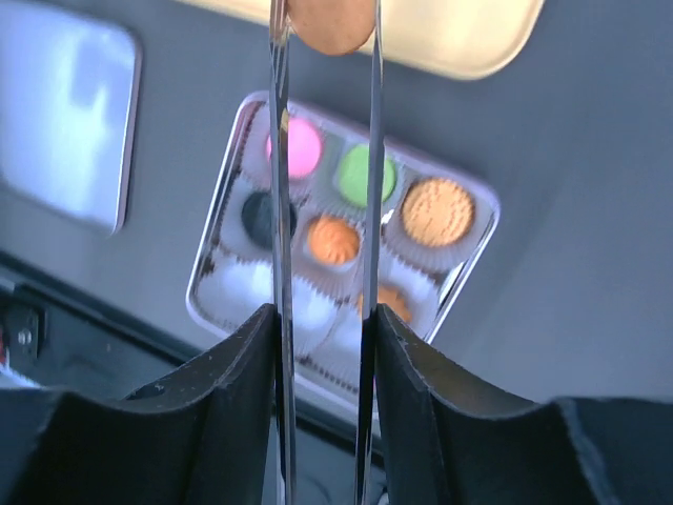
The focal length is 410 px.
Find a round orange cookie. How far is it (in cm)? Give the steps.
Pixel: (437, 209)
Opposite edges: (406, 197), (469, 229)
Size in the image = sqrt((469 - 406)**2 + (229 - 197)**2) = 71 px
Real size ~ 4.9 cm
Depth = focal length * real size / size in the image = 410 * 4.9 / 71 = 28.3 cm
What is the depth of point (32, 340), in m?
0.468
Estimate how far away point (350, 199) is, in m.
0.301
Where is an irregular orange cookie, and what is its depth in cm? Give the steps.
Pixel: (332, 239)
Opposite edges: (307, 240), (359, 240)
Size in the image = 359 - 307 = 52 px
Real size ~ 3.9 cm
Depth = focal length * real size / size in the image = 410 * 3.9 / 52 = 30.8 cm
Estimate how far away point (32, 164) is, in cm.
40.9
